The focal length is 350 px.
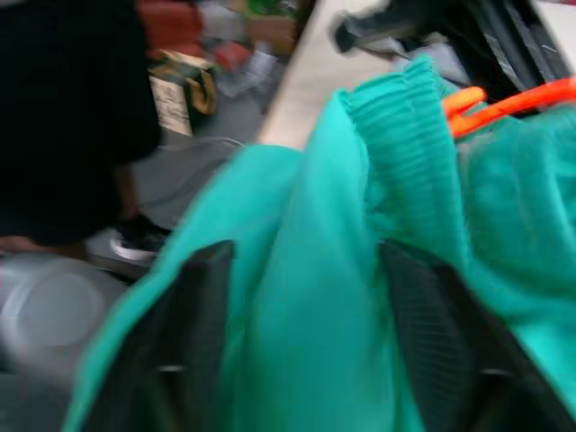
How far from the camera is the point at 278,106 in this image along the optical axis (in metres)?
0.257

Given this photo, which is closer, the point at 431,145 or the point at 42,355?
the point at 431,145

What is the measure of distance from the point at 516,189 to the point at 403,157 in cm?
3.1

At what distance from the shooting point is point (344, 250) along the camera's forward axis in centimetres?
9.8

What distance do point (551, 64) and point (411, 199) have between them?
65mm

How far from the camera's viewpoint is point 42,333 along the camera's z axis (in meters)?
0.294

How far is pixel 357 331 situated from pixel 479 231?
0.043m

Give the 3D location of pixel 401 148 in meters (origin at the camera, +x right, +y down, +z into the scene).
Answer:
(0.034, -0.019, 0.103)

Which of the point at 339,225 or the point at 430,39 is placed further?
the point at 430,39

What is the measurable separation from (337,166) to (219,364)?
6.1 centimetres

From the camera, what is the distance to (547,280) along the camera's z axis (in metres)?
0.085

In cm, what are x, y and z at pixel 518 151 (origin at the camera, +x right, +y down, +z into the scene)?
(5.4, -1.5, 8.1)

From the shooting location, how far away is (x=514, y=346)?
6.3cm

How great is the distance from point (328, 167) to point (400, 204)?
0.027 metres

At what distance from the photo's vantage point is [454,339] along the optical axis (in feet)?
0.216

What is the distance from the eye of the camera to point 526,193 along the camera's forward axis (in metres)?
0.080

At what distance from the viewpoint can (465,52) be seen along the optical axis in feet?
0.427

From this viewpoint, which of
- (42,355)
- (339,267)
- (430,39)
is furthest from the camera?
(42,355)

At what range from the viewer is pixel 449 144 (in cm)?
9.4

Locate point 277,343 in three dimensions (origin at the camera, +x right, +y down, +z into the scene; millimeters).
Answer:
(-3, 33, 89)

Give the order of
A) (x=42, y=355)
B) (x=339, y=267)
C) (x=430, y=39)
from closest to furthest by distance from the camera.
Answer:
(x=339, y=267) → (x=430, y=39) → (x=42, y=355)

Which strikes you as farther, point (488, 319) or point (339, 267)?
point (339, 267)
